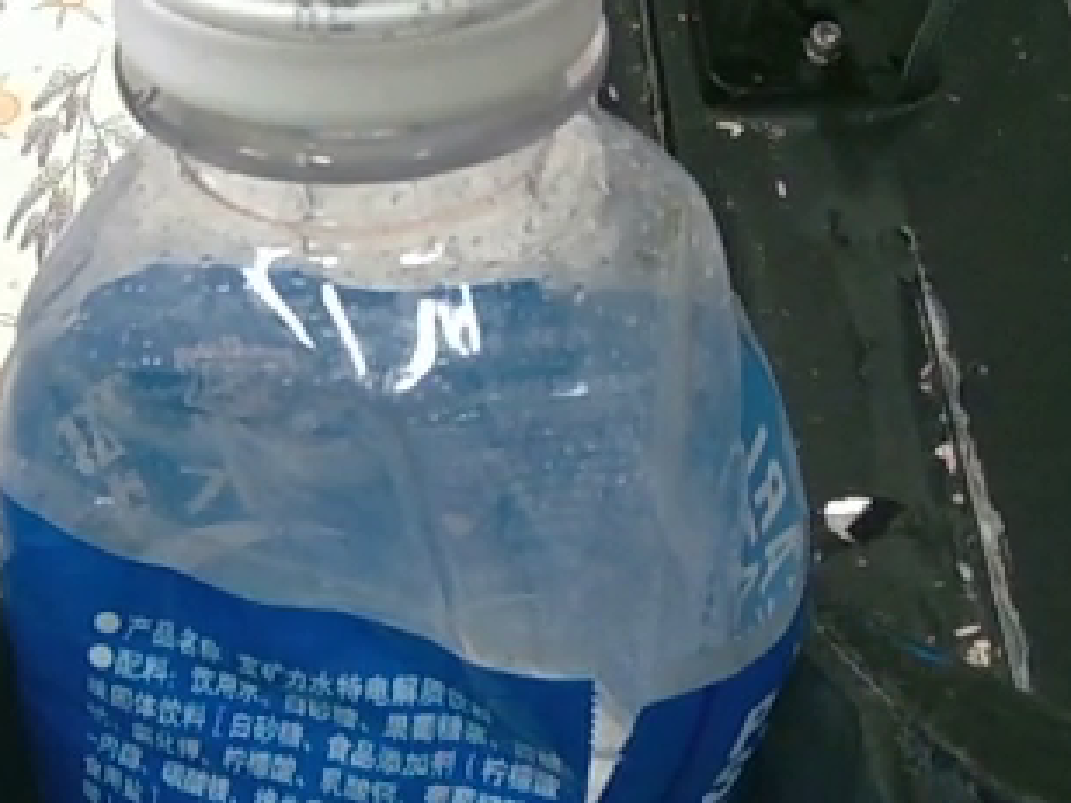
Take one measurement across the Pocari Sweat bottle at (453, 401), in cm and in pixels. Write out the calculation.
Physical size: about 5.8 cm
Endpoints: (1, 401), (777, 401)
Size in pixels = 777 - 1 = 776 px
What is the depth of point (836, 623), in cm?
10.7
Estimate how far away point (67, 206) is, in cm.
38.3
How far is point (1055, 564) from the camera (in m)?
0.337
